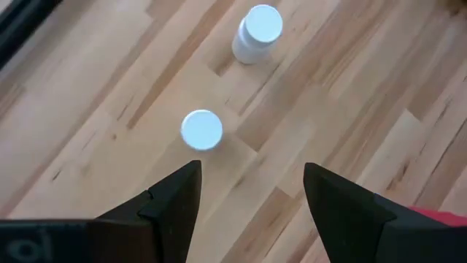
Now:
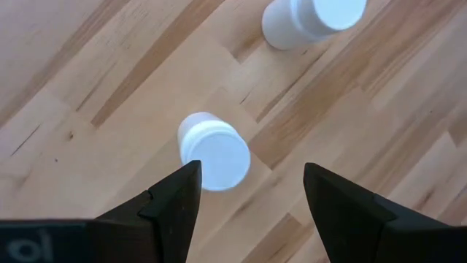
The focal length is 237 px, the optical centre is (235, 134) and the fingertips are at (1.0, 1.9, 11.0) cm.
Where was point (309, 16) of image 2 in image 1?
[248, 36]
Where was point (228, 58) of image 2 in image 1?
[213, 74]
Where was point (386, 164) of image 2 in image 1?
[355, 142]
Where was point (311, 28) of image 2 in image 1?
[253, 44]
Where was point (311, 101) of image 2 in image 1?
[279, 97]
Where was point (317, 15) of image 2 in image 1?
[250, 34]
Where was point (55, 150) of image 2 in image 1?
[105, 147]
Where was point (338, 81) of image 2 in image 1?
[298, 80]
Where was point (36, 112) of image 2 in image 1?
[94, 123]
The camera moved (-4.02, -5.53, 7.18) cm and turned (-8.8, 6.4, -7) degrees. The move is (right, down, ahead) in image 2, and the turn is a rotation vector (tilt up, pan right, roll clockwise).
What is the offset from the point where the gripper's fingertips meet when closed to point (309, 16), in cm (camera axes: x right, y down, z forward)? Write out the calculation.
Same point in image 1: (248, 36)
Lens distortion: small
Corrected for the turn = (248, 36) rotated by (8.8, -6.4, 7) degrees = (237, -9)
Shift in x = 237 - 309 = -72 px
Pixels from centre = 237 - 235 = 2 px
Depth = (focal length · move right - pixels from centre · move ahead) / shift = (237 · (-4.02) - 2 · 7.18) / (-72) = (-952.74 - 14.36) / (-72) = -967.1 / (-72) = 13.4 cm
Right of the camera = (x - centre x) · depth / focal length = (309 - 235) · 13.4 / 237 = 4.2 cm
Down from the camera = (y - centre y) · depth / focal length = (16 - 134) · 13.4 / 237 = -6.7 cm
From the fingertips = (right, down, depth) - fingertips = (4.2, -6.7, 13.4) - (1.0, 1.9, 11.0) = (3.2, -8.6, 2.4) cm
Between the fingers? no
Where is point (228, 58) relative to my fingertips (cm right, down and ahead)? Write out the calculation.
Same point in image 1: (213, 74)
Lens distortion: small
Corrected for the turn = (213, 74) rotated by (8.8, -6.4, 7) degrees = (194, 28)
Shift in x = 194 - 228 = -34 px
Pixels from centre = 194 - 235 = -41 px
Depth = (focal length · move right - pixels from centre · move ahead) / shift = (237 · (-4.02) - (-41) · 7.18) / (-34) = (-952.74 - (-294.38)) / (-34) = -658.36 / (-34) = 19.4 cm
Right of the camera = (x - centre x) · depth / focal length = (228 - 235) · 19.4 / 237 = -0.6 cm
Down from the camera = (y - centre y) · depth / focal length = (58 - 134) · 19.4 / 237 = -6.2 cm
From the fingertips = (right, down, depth) - fingertips = (-0.6, -6.2, 19.4) - (1.0, 1.9, 11.0) = (-1.6, -8.1, 8.4) cm
Between the fingers? no
